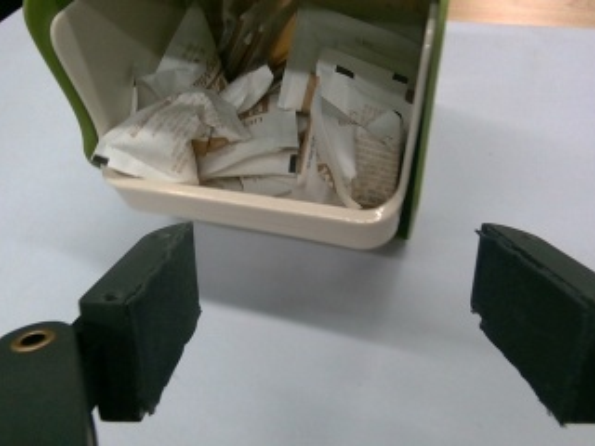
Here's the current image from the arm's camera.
Between the spot at pixel (19, 313) and the spot at pixel (114, 407), which is further from where the shot was taken?

spot at pixel (19, 313)

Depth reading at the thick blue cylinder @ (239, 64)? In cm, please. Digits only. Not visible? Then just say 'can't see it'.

can't see it

What's the camera depth reading for the green box @ (419, 110)? In cm, please. Digits only. Not visible? Then just say 'can't see it'.

12.3

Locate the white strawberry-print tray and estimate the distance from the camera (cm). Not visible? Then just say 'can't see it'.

can't see it

